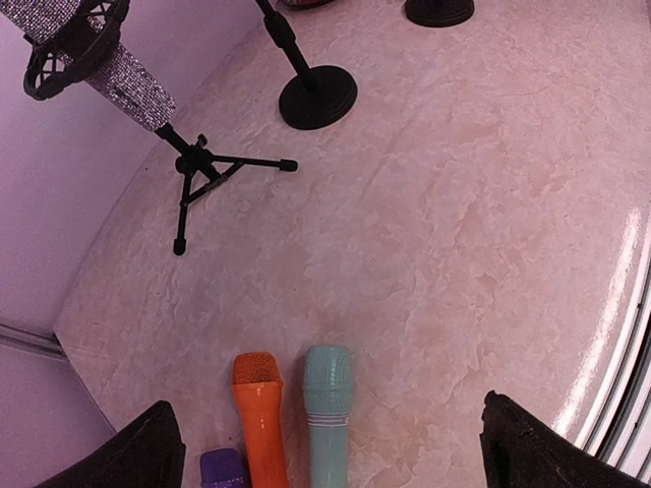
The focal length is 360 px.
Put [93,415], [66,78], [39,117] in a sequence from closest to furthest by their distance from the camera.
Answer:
[66,78] → [39,117] → [93,415]

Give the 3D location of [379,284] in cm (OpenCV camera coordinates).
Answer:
(5.1, 3.8, 34.2)

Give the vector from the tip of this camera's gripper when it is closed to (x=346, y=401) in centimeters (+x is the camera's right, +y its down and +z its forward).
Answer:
(1.6, 8.2, 19.2)

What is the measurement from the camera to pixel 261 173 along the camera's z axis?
449 mm

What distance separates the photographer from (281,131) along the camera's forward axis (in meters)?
0.467

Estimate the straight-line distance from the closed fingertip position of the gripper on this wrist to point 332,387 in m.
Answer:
0.203

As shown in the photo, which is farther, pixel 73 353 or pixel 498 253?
pixel 73 353

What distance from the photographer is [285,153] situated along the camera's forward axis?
44.9 cm

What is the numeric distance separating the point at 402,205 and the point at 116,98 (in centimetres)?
28.5

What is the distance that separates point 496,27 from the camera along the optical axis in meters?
0.419

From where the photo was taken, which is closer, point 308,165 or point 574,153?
point 574,153

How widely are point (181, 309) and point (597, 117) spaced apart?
55.4cm

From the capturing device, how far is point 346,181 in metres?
0.400

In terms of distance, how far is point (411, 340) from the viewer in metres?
0.312

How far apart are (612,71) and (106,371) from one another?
0.809 metres

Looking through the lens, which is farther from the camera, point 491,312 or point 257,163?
point 257,163

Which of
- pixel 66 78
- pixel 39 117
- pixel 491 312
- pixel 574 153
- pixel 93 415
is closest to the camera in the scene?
pixel 66 78

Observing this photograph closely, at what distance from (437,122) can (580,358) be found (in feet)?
0.965

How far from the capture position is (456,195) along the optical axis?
13.73 inches

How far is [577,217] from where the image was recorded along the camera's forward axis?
0.295 m

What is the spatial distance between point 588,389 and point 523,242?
0.152 m

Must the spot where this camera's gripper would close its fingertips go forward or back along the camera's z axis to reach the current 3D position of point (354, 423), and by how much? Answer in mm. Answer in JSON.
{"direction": "forward", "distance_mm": 206}

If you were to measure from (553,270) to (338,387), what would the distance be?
0.222 m

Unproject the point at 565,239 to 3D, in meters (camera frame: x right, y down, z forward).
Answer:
(0.228, -0.005, 0.292)

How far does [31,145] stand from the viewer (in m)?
0.382

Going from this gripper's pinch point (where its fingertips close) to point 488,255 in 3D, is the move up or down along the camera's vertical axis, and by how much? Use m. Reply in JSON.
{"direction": "up", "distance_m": 0.040}

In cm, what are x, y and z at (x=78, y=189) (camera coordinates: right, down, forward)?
(-39.6, -8.8, 47.7)
